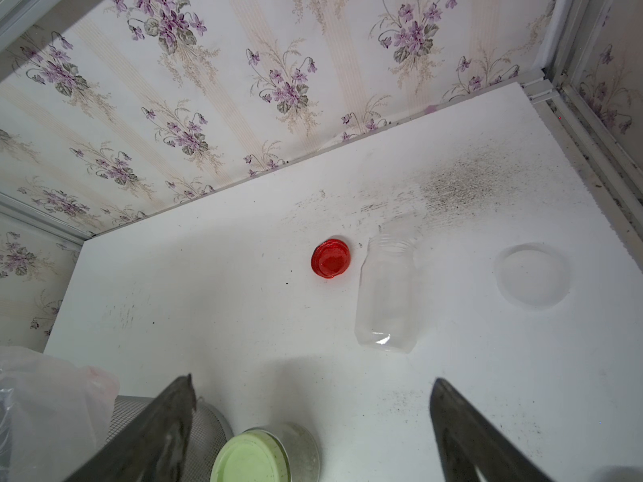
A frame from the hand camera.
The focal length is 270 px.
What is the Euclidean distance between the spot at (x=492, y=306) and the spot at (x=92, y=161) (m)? 0.797
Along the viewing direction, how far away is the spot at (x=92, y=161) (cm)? 57.9
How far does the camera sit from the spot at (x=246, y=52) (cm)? 43.2
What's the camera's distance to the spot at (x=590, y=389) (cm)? 28.3
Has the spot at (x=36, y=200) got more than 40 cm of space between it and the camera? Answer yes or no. yes
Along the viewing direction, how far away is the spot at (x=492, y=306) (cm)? 34.1
